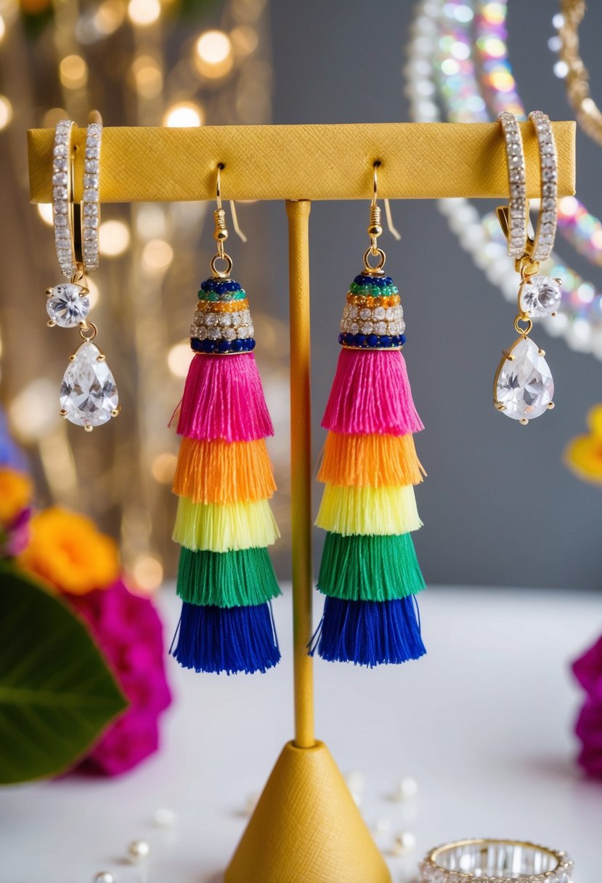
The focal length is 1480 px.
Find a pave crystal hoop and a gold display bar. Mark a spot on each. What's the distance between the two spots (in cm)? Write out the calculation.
Pave crystal hoop: at (62, 199), depth ≈ 25.6 cm
Gold display bar: at (301, 162), depth ≈ 26.2 cm
Offset across the image ≈ 4.2 cm
Depth offset = 26.2 - 25.6 = 0.6 cm
Straight-line distance = √(offset across the image² + depth offset²) = √(4.2² + 0.6²) = 4.2 cm
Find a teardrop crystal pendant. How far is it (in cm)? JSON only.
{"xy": [88, 388], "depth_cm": 26.6}
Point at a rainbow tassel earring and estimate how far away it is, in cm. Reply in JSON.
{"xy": [224, 487], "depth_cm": 26.8}
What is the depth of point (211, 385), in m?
0.267
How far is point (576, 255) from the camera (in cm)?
43.5
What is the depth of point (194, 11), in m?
0.439
